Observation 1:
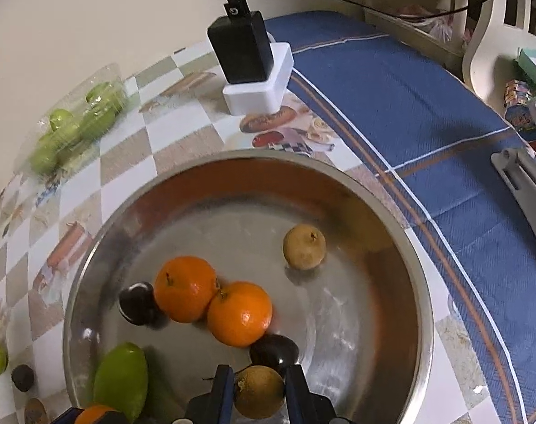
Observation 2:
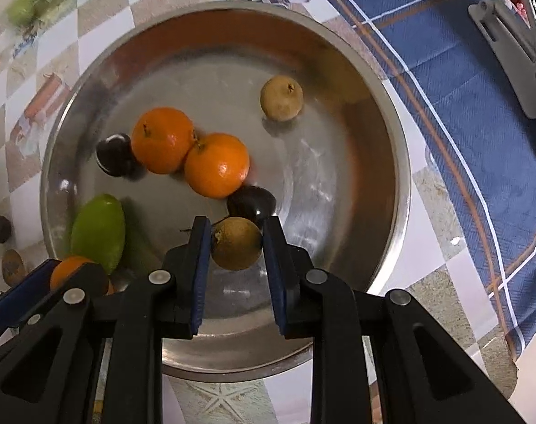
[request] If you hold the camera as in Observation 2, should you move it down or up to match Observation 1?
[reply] up
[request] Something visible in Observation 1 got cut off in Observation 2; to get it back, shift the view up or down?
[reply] up
